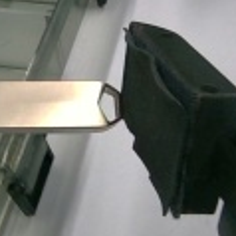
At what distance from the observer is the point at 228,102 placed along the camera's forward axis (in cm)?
7.9

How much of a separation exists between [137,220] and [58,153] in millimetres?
43

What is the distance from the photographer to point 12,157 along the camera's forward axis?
0.147 m

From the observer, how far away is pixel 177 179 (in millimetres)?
86

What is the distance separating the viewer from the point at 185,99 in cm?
8.1

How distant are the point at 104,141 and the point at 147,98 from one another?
0.330ft

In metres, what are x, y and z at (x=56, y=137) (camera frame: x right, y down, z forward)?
(-0.028, 0.009, 0.193)

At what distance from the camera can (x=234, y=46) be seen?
22.0 cm

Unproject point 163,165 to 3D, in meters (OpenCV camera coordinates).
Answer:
(0.008, 0.009, 0.090)

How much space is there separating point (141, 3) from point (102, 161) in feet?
0.319

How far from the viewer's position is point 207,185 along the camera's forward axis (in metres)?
0.087

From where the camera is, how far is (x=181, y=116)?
3.23 inches

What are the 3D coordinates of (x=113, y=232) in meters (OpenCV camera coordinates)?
(-0.003, 0.043, 0.171)

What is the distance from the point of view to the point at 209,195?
89 millimetres

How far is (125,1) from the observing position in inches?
9.40

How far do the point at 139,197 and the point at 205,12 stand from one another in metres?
0.106
